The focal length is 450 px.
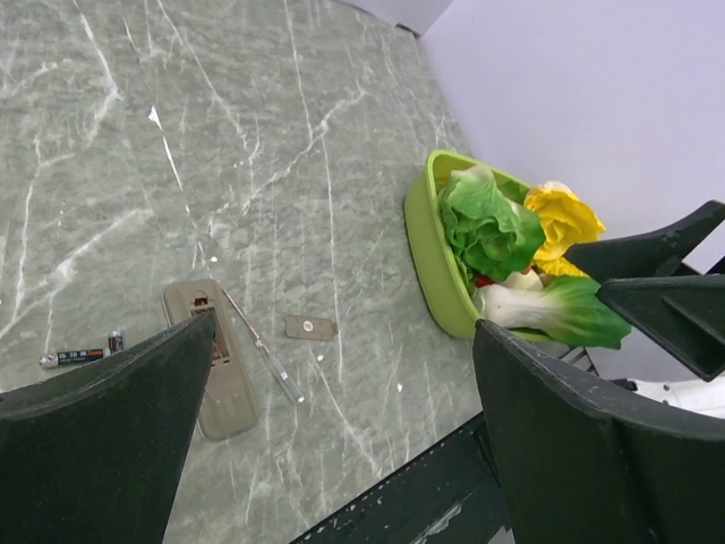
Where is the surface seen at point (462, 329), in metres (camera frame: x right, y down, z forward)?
(0.126, 0.067, 0.551)

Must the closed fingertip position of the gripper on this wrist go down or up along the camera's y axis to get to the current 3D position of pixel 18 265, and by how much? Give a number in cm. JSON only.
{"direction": "up", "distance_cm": 2.4}

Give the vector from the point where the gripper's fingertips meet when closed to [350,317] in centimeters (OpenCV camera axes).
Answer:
(-0.6, 3.0, 34.9)

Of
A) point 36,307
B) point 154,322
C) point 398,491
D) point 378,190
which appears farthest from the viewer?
point 378,190

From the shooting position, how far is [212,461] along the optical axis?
34.9cm

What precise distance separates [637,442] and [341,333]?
426 millimetres

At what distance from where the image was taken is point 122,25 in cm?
46.6

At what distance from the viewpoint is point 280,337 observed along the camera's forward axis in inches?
17.01

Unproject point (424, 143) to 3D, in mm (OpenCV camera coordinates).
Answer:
(109, -225, 760)

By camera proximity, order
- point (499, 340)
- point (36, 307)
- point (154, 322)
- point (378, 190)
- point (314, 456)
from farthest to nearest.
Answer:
point (378, 190) → point (314, 456) → point (154, 322) → point (36, 307) → point (499, 340)

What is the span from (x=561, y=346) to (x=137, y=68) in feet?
2.413

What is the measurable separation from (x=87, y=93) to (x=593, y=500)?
493 millimetres

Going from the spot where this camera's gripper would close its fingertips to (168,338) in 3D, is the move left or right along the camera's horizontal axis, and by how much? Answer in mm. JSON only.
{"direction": "left", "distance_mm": 45}

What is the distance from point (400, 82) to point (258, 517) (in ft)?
2.355

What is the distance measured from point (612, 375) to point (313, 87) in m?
0.699

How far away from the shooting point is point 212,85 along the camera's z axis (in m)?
0.511

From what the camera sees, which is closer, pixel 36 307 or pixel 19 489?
pixel 19 489

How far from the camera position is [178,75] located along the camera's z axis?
486 mm

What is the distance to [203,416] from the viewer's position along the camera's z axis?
34.6cm

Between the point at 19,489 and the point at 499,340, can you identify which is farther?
the point at 499,340

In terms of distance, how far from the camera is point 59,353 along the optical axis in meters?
0.308

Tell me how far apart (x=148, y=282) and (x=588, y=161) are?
70.9 cm

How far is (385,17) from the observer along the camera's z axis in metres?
0.884

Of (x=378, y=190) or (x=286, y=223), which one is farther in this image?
(x=378, y=190)

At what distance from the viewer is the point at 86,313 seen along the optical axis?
1.103 feet

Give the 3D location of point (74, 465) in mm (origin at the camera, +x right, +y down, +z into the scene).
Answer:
(-51, 34, 77)

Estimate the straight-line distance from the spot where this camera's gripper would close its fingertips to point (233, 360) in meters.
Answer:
0.250
